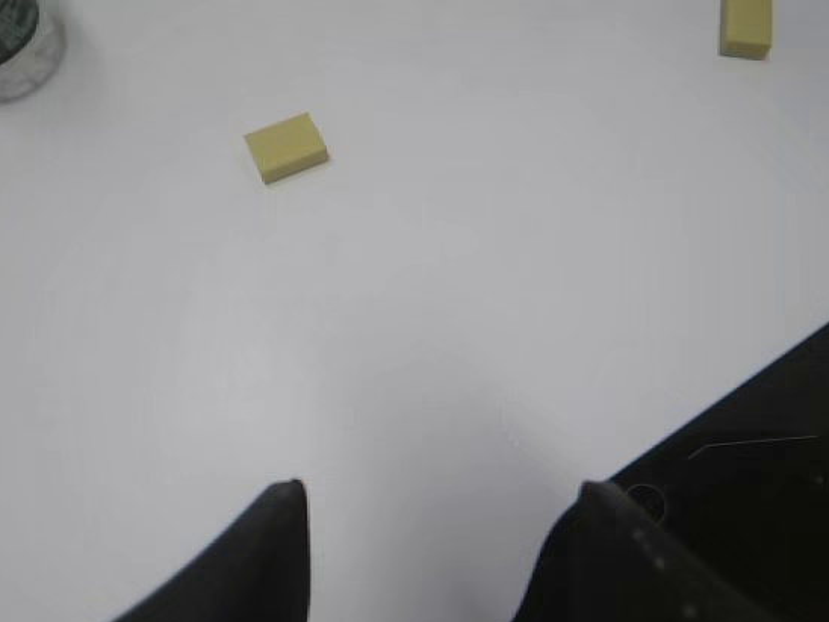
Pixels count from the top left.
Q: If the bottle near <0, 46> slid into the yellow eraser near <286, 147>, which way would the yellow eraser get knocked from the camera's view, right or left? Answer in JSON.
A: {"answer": "right"}
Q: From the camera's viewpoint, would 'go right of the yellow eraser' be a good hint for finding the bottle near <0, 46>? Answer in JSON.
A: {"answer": "no"}
